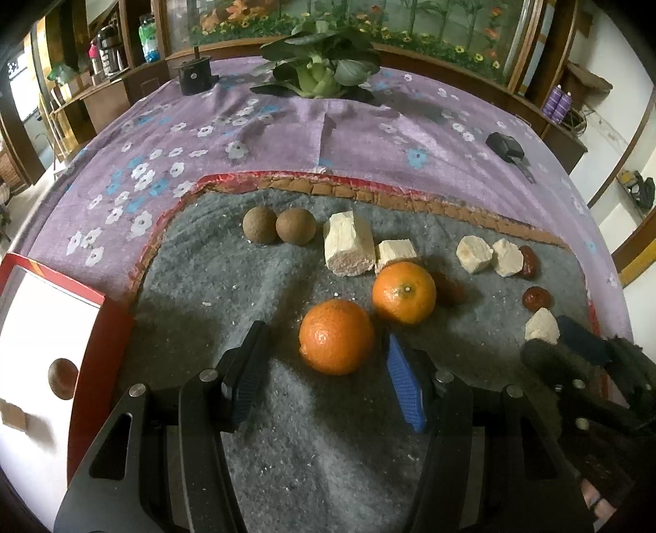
(1) If something struck the purple flowered cloth near 427,132 on its left as seen in the photo, would the purple flowered cloth near 427,132 move toward the edge or the middle of the frame?
Solution: The edge.
(2) If this photo were printed on thin paper and viewed from the back against a light, which side would the purple flowered cloth near 427,132 be on, left or right?
Solution: Left.
